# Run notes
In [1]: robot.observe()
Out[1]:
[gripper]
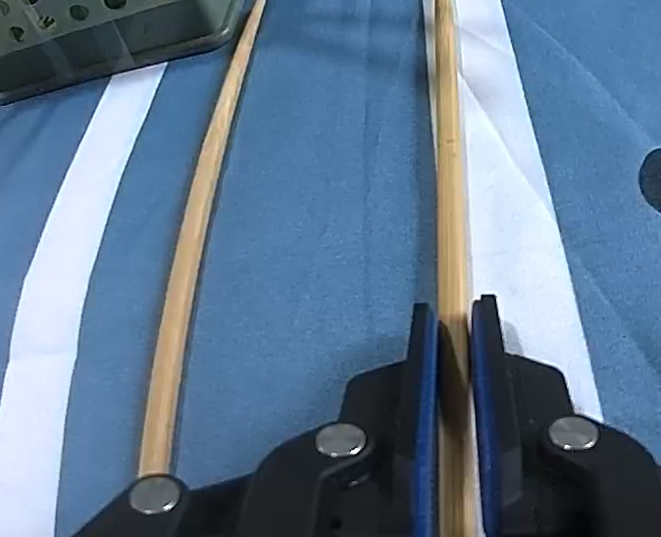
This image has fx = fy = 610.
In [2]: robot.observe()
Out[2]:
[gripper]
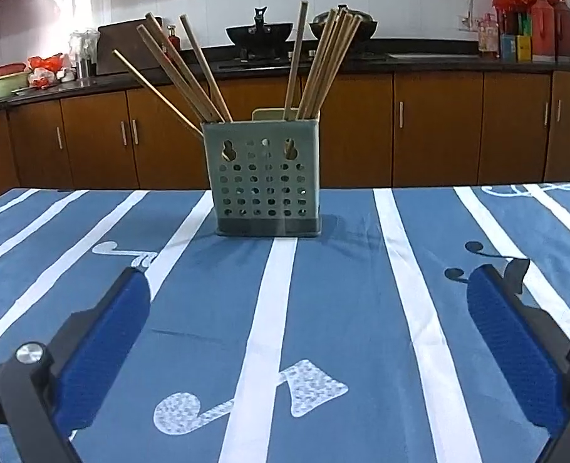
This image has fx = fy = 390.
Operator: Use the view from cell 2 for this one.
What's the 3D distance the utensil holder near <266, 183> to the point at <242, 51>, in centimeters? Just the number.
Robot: 145.7
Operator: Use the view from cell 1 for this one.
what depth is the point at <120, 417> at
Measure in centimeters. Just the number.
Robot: 14.3
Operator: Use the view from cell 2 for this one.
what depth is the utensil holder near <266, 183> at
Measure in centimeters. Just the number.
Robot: 43.2
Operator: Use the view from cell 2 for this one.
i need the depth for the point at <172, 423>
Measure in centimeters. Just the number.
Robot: 23.0
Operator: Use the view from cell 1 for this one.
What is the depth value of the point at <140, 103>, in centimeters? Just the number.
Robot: 21.1
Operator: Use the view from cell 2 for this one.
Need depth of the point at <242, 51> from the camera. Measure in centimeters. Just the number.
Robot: 165.1
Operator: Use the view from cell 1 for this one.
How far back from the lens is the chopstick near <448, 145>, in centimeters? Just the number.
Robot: 15.4
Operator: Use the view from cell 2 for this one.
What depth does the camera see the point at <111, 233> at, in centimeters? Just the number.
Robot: 48.4
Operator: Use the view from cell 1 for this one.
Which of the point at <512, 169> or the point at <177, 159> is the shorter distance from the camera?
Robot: point at <512, 169>
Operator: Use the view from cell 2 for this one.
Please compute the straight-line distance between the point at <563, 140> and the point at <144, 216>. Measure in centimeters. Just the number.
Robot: 183.4
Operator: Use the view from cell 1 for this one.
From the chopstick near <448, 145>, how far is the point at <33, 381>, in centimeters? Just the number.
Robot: 13.4
